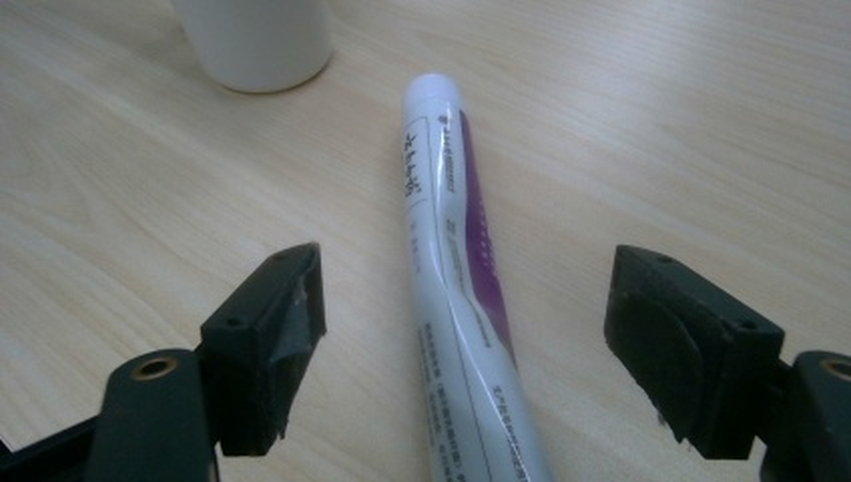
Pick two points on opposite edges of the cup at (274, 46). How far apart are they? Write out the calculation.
True size ≈ 6.7 cm
Opposite edges: (191, 46), (330, 46)
Size in pixels = 330 − 191 = 139 px
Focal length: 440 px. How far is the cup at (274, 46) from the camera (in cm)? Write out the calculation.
Depth = focal length × true size ÷ size in pixels = 440 × 6.7 ÷ 139 = 21.2 cm
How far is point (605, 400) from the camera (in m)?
0.138
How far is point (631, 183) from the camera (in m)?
0.191
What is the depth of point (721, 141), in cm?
20.7
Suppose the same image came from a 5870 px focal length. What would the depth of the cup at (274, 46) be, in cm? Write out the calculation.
Depth = focal length × true size ÷ size in pixels = 5870 × 6.7 ÷ 139 = 282.9 cm
